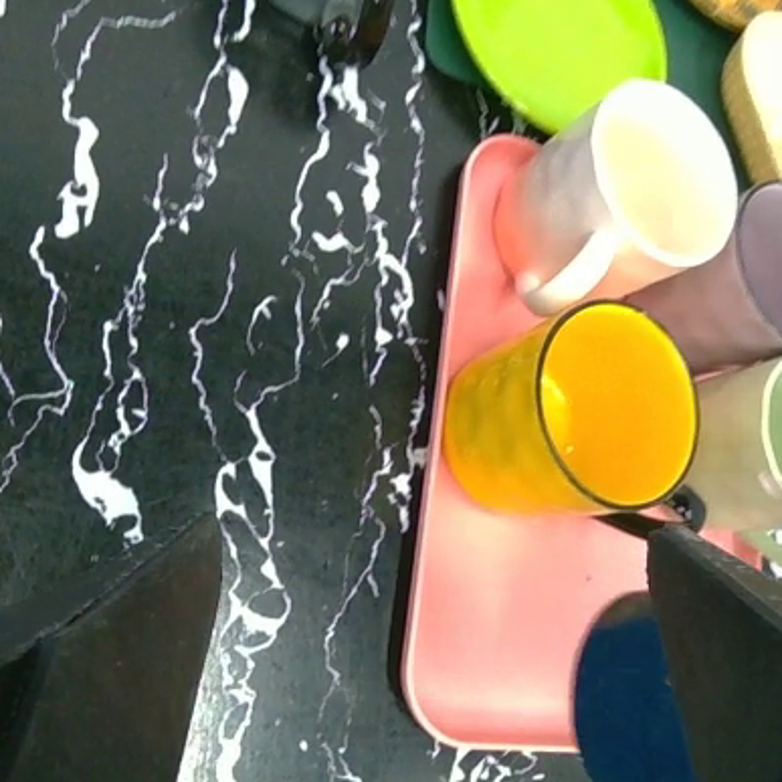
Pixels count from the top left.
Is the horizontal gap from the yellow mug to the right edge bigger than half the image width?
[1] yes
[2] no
[2]
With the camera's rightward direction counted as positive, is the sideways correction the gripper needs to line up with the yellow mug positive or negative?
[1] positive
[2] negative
[1]
